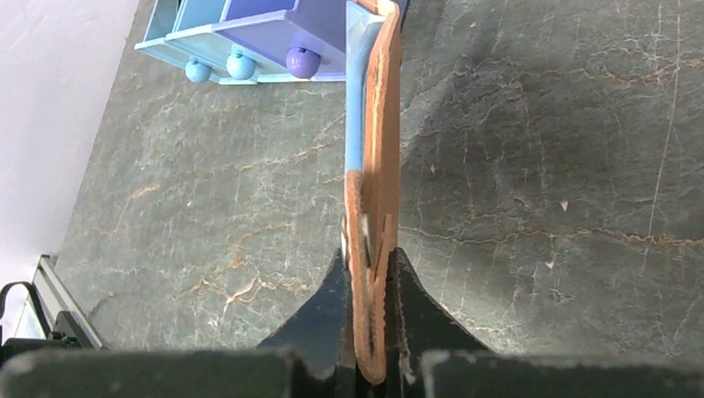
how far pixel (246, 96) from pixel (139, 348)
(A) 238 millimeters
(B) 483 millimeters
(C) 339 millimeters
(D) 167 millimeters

A

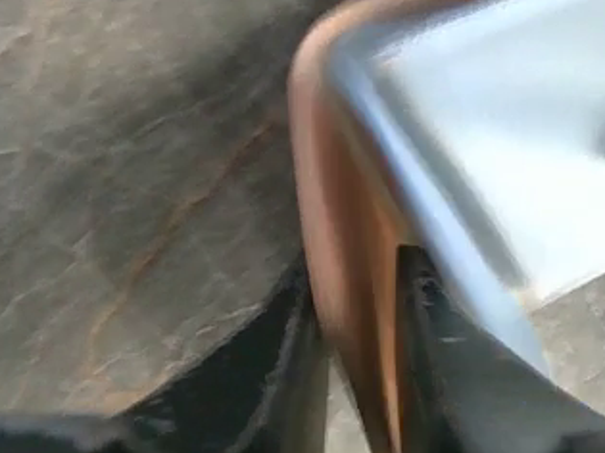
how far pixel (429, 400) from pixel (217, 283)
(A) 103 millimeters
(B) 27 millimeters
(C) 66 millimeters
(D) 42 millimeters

A

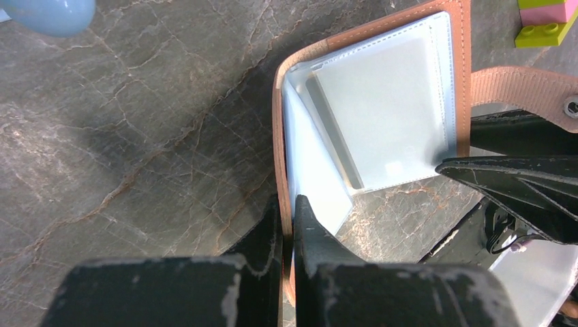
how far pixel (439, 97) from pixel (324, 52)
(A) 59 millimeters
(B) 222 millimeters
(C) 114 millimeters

A

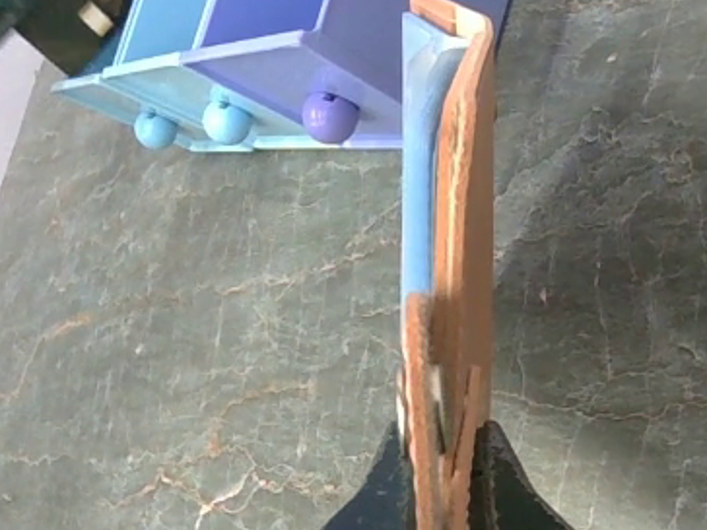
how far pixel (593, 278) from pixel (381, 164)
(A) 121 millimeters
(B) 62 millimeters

A

